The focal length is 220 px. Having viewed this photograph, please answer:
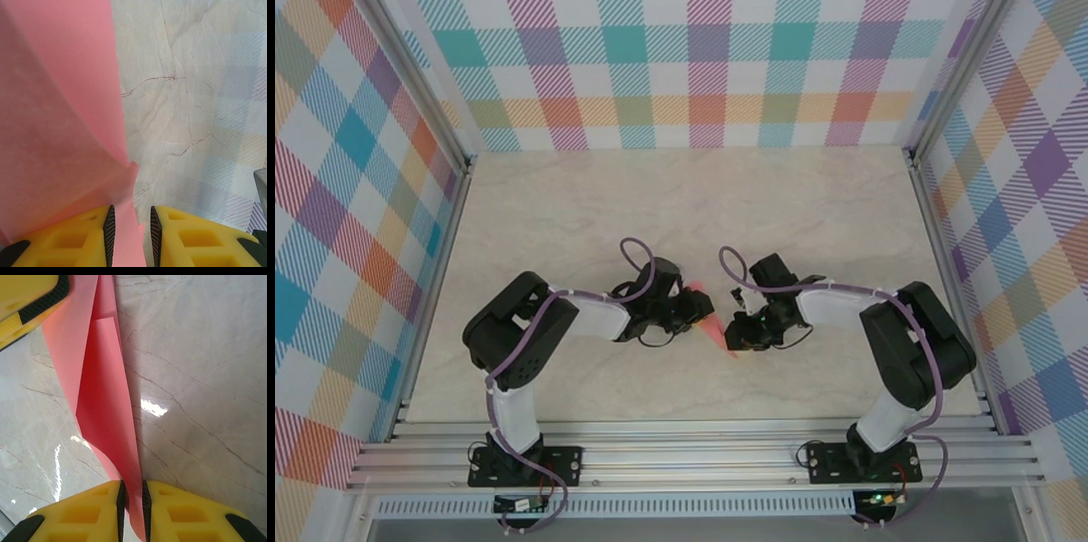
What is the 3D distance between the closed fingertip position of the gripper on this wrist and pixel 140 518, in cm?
1.5

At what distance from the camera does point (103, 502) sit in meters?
0.070

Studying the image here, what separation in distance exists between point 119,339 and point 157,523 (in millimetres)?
59

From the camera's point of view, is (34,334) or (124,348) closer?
(124,348)

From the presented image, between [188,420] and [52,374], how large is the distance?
6.8 centimetres

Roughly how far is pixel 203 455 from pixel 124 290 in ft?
0.198

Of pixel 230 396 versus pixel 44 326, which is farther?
pixel 44 326

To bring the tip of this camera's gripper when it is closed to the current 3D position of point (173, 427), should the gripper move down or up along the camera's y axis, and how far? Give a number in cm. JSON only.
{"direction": "up", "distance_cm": 2.9}

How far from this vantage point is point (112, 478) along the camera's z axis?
0.335 ft

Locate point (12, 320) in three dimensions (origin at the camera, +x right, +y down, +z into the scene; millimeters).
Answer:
(-40, -29, 71)

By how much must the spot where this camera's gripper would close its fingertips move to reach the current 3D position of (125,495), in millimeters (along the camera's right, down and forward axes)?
(-4, 3, 4)

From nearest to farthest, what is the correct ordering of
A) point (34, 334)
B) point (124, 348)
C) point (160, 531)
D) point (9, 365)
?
point (160, 531), point (124, 348), point (34, 334), point (9, 365)

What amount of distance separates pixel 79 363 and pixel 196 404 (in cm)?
5.0

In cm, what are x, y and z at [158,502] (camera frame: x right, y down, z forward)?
(0.8, 3.0, 7.0)

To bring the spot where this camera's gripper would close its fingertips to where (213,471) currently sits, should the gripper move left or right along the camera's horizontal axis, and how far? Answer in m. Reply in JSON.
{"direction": "right", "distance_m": 0.026}

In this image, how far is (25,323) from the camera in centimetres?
7.6

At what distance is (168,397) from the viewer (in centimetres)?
7.4

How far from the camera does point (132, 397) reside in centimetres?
8.2

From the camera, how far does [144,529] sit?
99 mm

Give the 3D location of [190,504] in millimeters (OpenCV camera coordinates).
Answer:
(18, 31, 70)

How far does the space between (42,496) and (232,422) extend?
14.1cm

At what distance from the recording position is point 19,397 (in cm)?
12.8

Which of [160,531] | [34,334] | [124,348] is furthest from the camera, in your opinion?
[34,334]

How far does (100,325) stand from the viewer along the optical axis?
0.255 ft

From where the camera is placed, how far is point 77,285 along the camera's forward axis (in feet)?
0.249

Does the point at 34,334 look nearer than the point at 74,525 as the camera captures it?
No

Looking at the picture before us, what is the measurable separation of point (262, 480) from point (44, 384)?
10.1cm
